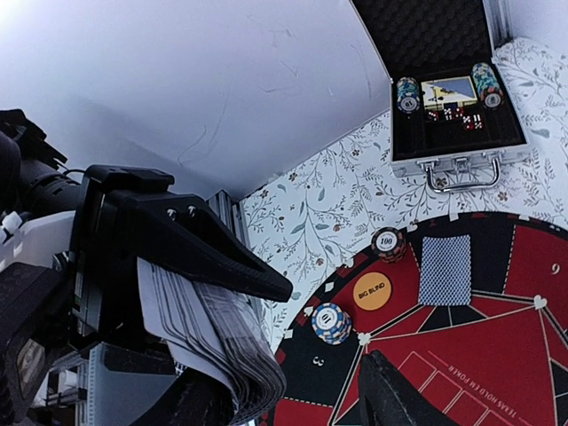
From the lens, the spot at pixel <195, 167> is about 59cm away.
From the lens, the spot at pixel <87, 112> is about 45cm away.
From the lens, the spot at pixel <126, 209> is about 11cm away.
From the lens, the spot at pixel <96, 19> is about 35cm away.
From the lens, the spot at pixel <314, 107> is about 55cm away.
